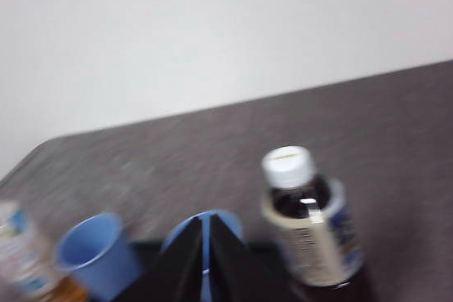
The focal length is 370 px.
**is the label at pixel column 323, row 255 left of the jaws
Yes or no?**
no

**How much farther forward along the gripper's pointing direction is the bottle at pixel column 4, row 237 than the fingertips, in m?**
About 0.255 m along the axis.

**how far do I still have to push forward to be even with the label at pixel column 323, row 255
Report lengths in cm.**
Around 13.0 cm to go.

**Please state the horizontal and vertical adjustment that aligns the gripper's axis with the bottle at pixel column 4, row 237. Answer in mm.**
To line the gripper up with the bottle at pixel column 4, row 237 in its own frame, it should move 231 mm left and 188 mm down.

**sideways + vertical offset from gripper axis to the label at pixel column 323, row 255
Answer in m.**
The sideways and vertical offset from the gripper's axis to the label at pixel column 323, row 255 is 0.092 m right and 0.114 m down.

